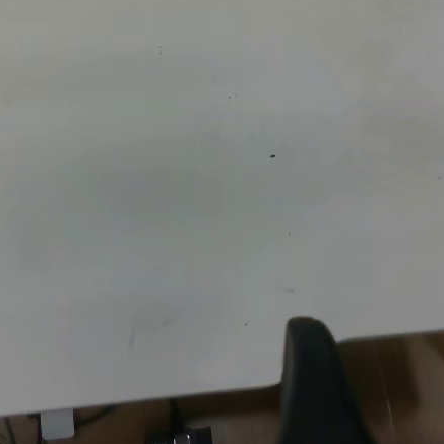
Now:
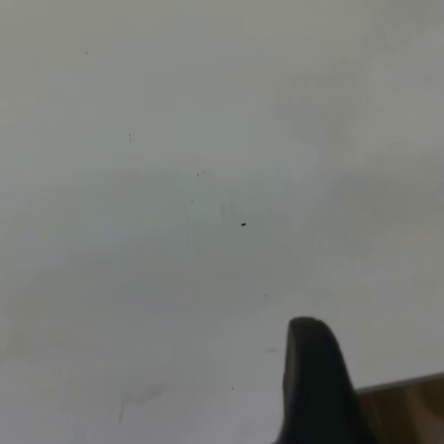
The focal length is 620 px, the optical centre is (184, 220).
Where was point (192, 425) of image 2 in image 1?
[202, 357]
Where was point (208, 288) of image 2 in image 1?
[230, 221]
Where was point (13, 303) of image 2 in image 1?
[28, 218]
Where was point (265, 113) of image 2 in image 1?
[308, 35]
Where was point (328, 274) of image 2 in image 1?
[356, 217]
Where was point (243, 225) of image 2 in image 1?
[270, 157]
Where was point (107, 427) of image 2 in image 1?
[116, 351]
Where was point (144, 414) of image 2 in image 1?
[155, 342]
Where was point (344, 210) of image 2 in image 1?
[381, 150]
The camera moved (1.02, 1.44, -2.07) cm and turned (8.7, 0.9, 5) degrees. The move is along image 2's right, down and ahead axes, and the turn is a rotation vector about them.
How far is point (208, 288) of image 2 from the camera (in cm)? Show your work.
Match in image 1: (230, 221)
Lens distortion: small
Corrected for the turn = (230, 221) rotated by (-8.7, -0.9, -5) degrees = (225, 312)
Shift in y = 312 - 288 = 24 px
Pixels from centre = 312 - 220 = 92 px
Depth = (focal length · move down - pixels from centre · move ahead) / shift = (620 · 1.44 - 92 · (-2.07)) / 24 = (892.8 - (-190.44)) / 24 = 1083.24 / 24 = 45.1 cm
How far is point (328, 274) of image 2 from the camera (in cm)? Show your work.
Match in image 1: (356, 217)
Lens distortion: small
Corrected for the turn = (356, 217) rotated by (-8.7, -0.9, -5) degrees = (350, 297)
Shift in y = 297 - 274 = 23 px
Pixels from centre = 297 - 220 = 77 px
Depth = (focal length · move down - pixels from centre · move ahead) / shift = (620 · 1.44 - 77 · (-2.07)) / 23 = (892.8 - (-159.39)) / 23 = 1052.19 / 23 = 45.7 cm
